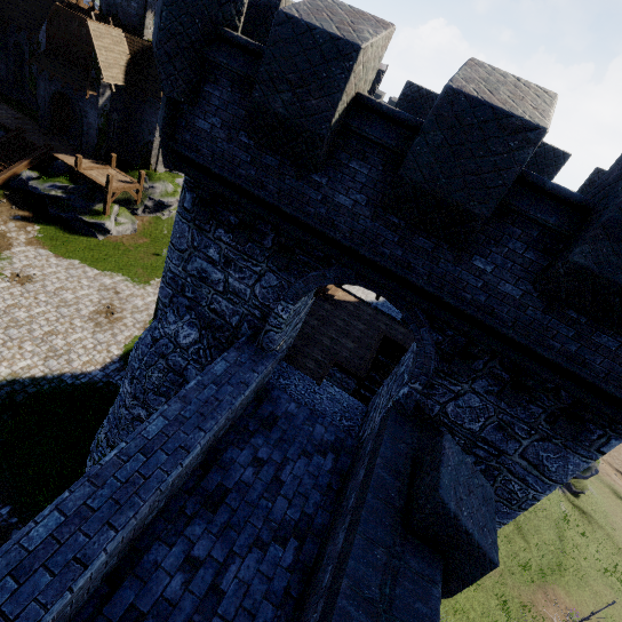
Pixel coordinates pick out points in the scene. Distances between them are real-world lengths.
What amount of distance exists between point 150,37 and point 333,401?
3267cm

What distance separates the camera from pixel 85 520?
463 centimetres

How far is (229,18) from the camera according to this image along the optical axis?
5.76 metres

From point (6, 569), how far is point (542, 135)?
7.92 metres

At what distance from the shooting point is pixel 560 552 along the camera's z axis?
27.6 metres

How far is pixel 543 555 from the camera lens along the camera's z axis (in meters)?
25.4

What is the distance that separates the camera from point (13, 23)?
28658 millimetres

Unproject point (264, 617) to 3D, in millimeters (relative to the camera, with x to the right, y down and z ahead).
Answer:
(-699, 4512, 5531)

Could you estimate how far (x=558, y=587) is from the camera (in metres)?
25.2

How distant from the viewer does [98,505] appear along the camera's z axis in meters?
4.81

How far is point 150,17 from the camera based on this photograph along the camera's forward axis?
26.8m

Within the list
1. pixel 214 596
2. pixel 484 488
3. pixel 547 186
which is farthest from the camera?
pixel 484 488

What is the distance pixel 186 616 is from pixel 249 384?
364 centimetres

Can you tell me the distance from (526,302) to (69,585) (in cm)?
704

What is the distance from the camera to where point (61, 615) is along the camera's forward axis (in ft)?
13.6

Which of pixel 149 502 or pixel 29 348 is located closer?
pixel 149 502

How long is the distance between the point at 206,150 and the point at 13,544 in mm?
6401

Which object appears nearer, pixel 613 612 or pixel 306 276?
pixel 306 276

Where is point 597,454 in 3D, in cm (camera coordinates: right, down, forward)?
(514, 257, 692)

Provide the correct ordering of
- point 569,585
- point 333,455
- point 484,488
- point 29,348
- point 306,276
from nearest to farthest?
point 484,488
point 306,276
point 333,455
point 29,348
point 569,585

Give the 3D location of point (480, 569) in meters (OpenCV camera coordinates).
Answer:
(2.38, 3.65, 5.41)

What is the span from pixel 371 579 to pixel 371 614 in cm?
38
